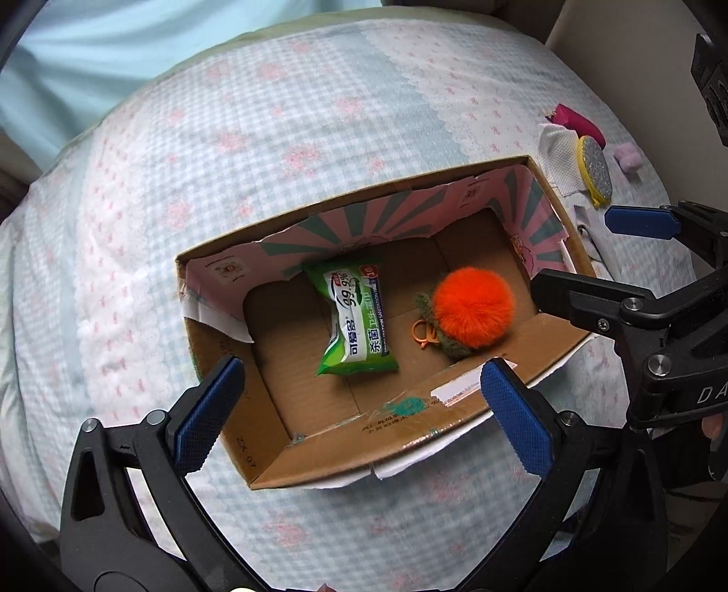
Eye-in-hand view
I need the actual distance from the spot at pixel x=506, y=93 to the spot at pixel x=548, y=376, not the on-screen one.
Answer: 44.8 cm.
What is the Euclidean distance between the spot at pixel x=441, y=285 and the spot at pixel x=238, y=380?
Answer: 18.0 cm.
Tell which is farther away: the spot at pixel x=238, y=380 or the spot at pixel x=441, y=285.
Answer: The spot at pixel x=441, y=285.
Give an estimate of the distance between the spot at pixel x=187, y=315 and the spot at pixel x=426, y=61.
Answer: 50.2 cm.
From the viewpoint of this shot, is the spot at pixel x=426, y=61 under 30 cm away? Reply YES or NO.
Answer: NO.
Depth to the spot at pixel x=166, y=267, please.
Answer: 27.1 cm.
